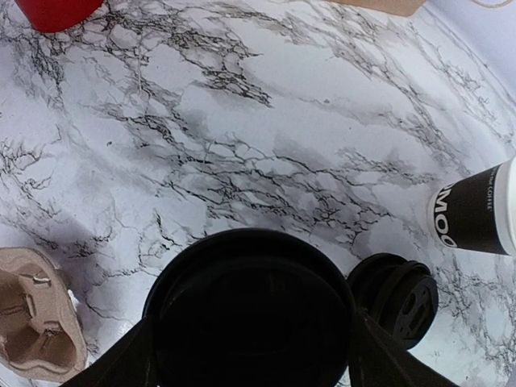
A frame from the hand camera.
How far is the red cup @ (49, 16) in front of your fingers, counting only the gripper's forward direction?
7.6 inches
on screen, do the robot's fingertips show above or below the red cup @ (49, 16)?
Below
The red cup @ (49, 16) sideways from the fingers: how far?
Left by 8.2 inches
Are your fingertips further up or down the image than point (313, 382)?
Up
